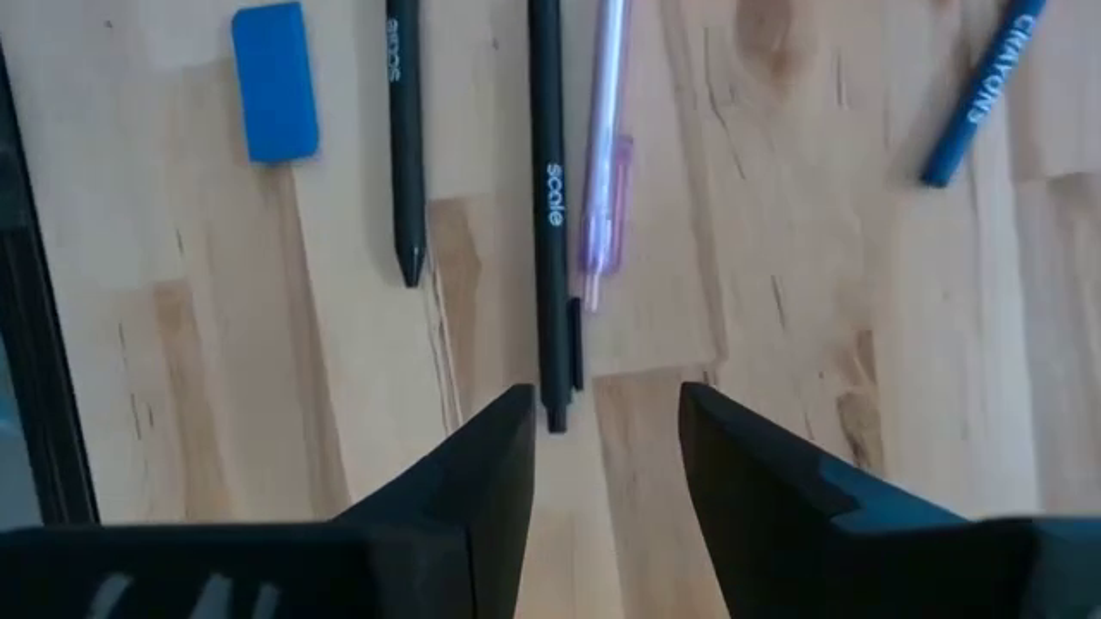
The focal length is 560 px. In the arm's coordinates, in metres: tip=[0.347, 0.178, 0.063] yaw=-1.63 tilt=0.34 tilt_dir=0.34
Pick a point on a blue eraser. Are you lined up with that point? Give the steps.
Blue eraser: pixel (269, 26)
Going straight down, the gripper lands at: (623, 357)
Gap right in the image ≈ -0.112 m
Gap up in the image ≈ 0.105 m
Image right, in the arm's axes = (cos(yaw), sin(yaw)) = (cos(-1.63), sin(-1.63)) = (-0.059, -0.998)
Image up, in the arm's axes = (-sin(yaw), cos(yaw)) = (0.998, -0.059)
Move = gap right × image right + gap up × image up = -0.112 × (-0.059, -0.998) + 0.105 × (0.998, -0.059) = (0.111, 0.106) m
New position = tip + move = (0.347, 0.178) + (0.111, 0.106) = (0.458, 0.284) m
Distance to move = √(0.111² + 0.106²) = 0.153 m
Lined up (within 0.02 m)? 0.153 ≥ 0.02, so no
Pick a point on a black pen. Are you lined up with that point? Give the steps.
Black pen: pixel (399, 57)
Going straight down, the gripper lands at: (623, 357)
Gap right in the image ≈ -0.069 m
Gap up in the image ≈ 0.092 m
Image right, in the arm's axes = (cos(yaw), sin(yaw)) = (cos(-1.63), sin(-1.63)) = (-0.059, -0.998)
Image up, in the arm's axes = (-sin(yaw), cos(yaw)) = (0.998, -0.059)
Move = gap right × image right + gap up × image up = -0.069 × (-0.059, -0.998) + 0.092 × (0.998, -0.059) = (0.096, 0.063) m
New position = tip + move = (0.347, 0.178) + (0.096, 0.063) = (0.443, 0.241) m
Distance to move = √(0.096² + 0.063²) = 0.115 m
Lined up (within 0.02 m)? 0.115 ≥ 0.02, so no
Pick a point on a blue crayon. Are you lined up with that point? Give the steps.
Blue crayon: pixel (1015, 35)
Going straight down, the gripper lands at: (623, 357)
Gap right in the image ≈ 0.112 m
Gap up in the image ≈ 0.096 m
Image right, in the arm's axes = (cos(yaw), sin(yaw)) = (cos(-1.63), sin(-1.63)) = (-0.059, -0.998)
Image up, in the arm's axes = (-sin(yaw), cos(yaw)) = (0.998, -0.059)
Move = gap right × image right + gap up × image up = 0.112 × (-0.059, -0.998) + 0.096 × (0.998, -0.059) = (0.089, -0.117) m
New position = tip + move = (0.347, 0.178) + (0.089, -0.117) = (0.436, 0.061) m
Distance to move = √(0.089² + (-0.117)²) = 0.147 m
Lined up (within 0.02 m)? 0.147 ≥ 0.02, so no
